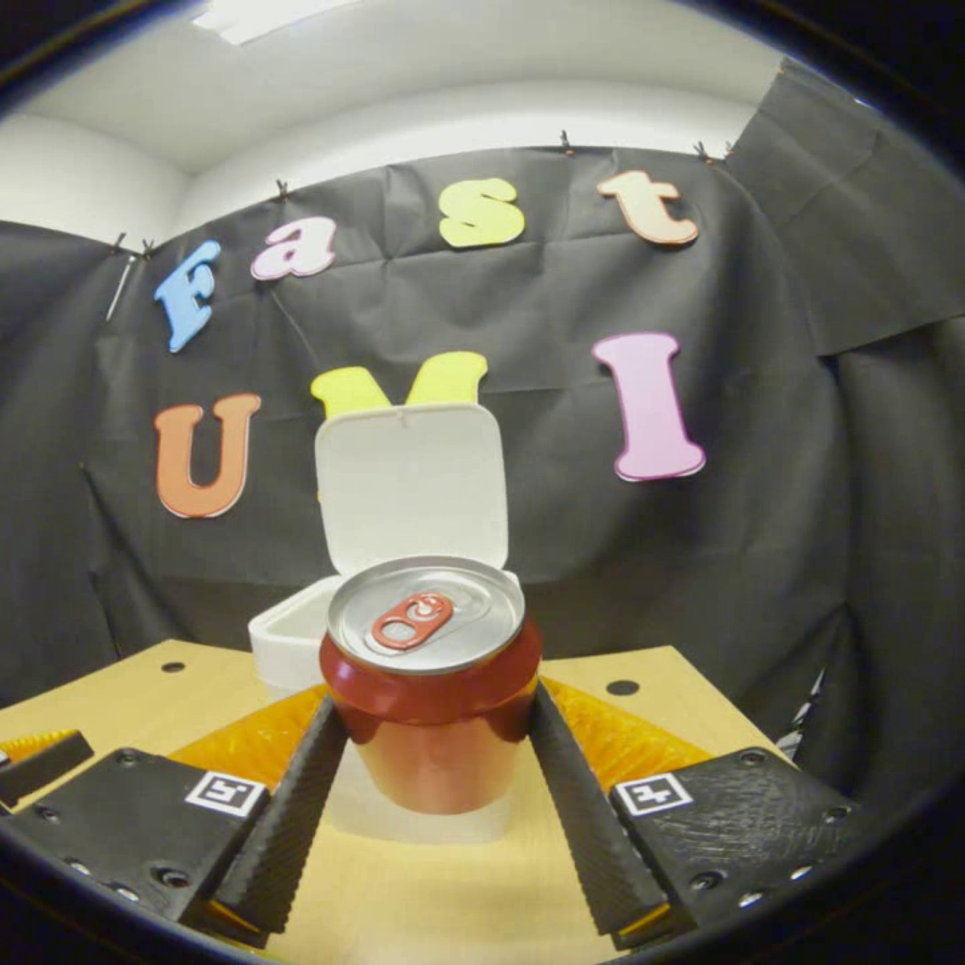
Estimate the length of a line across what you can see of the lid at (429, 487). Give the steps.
True size ≈ 18.8 cm
Edge pixels: (320, 494), (503, 483)
Size in pixels = √((503 − 320)² + (494 − 483)²) = 183 px
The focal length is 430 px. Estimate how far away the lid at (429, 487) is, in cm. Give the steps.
Depth = focal length × true size / size in pixels = 430 × 18.8 / 183 = 44.2 cm
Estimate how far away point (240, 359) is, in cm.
86.1
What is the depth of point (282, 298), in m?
0.847
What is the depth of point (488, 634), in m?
0.102
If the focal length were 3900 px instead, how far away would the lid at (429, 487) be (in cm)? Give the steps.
Depth = focal length × true size / size in pixels = 3900 × 18.8 / 183 = 400.7 cm
